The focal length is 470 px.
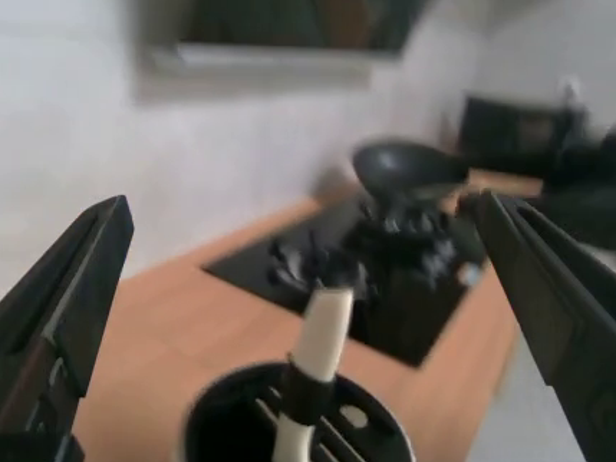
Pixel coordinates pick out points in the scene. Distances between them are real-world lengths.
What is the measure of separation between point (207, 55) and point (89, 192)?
278 mm

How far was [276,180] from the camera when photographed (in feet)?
3.822

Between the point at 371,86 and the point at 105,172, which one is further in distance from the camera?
the point at 371,86

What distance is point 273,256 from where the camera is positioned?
0.972 metres

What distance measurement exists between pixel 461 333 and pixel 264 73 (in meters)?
0.631

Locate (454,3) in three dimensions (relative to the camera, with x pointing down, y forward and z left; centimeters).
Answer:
(-80.1, 166.8, -51.1)

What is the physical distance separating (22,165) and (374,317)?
1.899 ft

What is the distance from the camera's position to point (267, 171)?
44.12 inches

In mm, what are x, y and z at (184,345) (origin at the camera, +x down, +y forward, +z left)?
(163, 655, 177)

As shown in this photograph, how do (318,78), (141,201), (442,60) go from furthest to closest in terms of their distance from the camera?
(442,60) > (318,78) > (141,201)

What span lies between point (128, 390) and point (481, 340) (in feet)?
1.837

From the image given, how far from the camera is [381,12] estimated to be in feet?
3.366

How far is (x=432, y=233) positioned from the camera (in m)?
1.020

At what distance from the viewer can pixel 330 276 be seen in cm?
89.7

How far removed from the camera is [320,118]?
1232mm

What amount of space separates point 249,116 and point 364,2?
32.6 cm

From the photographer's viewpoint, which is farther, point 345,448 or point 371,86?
point 371,86

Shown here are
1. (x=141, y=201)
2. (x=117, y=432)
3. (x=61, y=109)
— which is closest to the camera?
(x=117, y=432)

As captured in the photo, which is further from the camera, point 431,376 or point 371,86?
point 371,86

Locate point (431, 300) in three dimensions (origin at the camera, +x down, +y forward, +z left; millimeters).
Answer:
(128, 882, -226)

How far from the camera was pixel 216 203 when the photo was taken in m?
0.993

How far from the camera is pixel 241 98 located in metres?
0.949

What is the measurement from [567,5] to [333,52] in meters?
1.201
